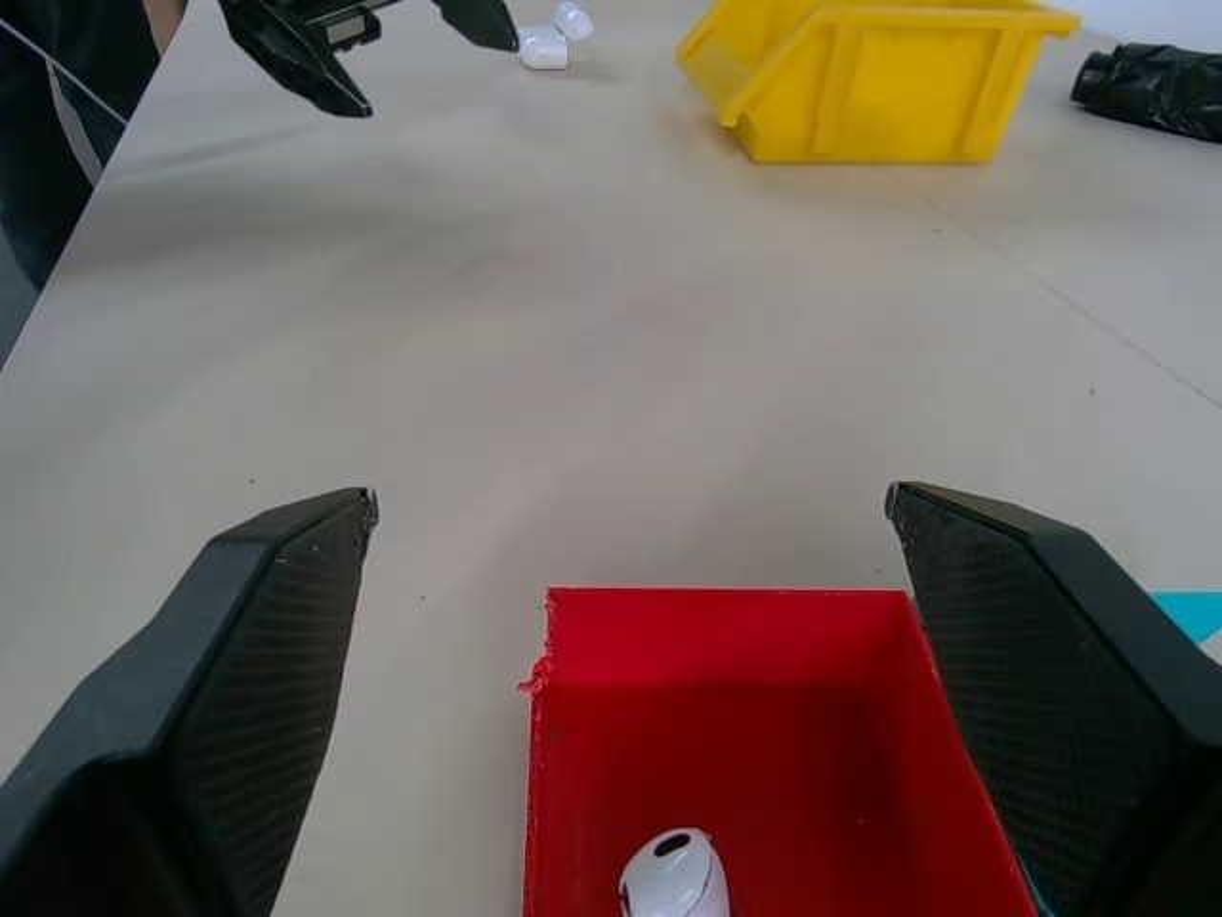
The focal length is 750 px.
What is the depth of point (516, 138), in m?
0.420
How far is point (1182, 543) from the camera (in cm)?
22.1
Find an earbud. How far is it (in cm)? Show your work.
Pixel: (667, 881)
Edges: (623, 872), (724, 872)
Size in the image = 724 − 623 = 101 px
Real size ≈ 1.8 cm
Depth = focal length × real size ÷ size in the image = 750 × 1.8 ÷ 101 = 13.4 cm
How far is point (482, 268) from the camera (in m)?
0.310
